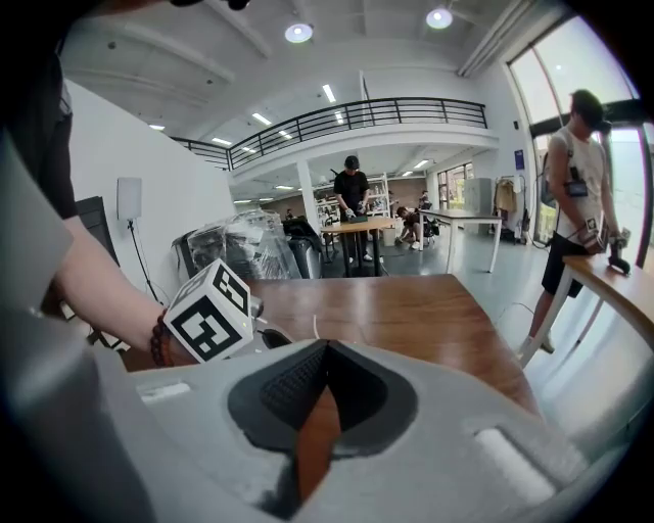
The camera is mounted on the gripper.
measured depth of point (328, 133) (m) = 3.2
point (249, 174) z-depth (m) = 3.8
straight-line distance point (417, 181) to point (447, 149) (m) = 2.0
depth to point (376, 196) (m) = 3.6
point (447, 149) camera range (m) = 3.3
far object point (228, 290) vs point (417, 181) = point (417, 181)
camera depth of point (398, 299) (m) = 0.4
